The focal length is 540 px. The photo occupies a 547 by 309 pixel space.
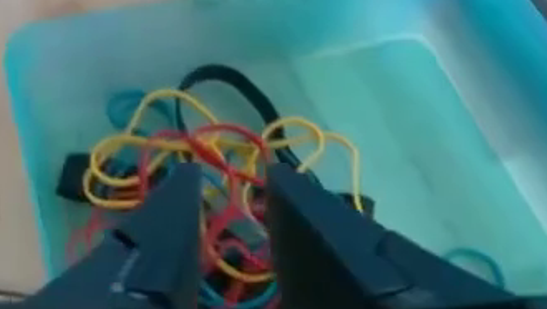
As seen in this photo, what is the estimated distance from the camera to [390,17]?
0.33 m

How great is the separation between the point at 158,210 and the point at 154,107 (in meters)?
0.20

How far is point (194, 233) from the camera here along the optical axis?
79mm

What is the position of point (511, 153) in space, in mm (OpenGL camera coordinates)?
(131, 2, -324)

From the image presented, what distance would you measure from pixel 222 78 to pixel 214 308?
120 millimetres

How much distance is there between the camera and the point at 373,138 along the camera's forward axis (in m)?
0.31

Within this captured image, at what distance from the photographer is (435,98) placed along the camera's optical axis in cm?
33.0

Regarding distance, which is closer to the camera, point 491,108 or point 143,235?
point 143,235

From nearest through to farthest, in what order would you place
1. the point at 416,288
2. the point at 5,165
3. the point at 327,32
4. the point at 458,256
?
the point at 416,288
the point at 5,165
the point at 458,256
the point at 327,32

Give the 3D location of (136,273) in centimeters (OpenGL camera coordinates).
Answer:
(-1.6, -1.4, -6.3)

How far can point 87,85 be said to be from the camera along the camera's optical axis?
10.23 inches

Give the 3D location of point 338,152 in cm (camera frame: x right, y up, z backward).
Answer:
(3.4, 0.2, -30.0)

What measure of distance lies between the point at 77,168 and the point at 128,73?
55 millimetres

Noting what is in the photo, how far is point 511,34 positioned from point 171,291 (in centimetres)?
29.4

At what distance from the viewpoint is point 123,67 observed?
259 mm

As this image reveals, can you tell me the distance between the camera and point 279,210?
97mm

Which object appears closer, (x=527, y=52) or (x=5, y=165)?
(x=5, y=165)

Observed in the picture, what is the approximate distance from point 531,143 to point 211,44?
0.19 m

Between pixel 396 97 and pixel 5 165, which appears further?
pixel 396 97

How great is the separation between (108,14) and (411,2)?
7.08 inches

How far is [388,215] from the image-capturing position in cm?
29.1

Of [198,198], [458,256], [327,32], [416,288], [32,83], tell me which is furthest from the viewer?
[327,32]

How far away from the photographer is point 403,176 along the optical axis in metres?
0.30
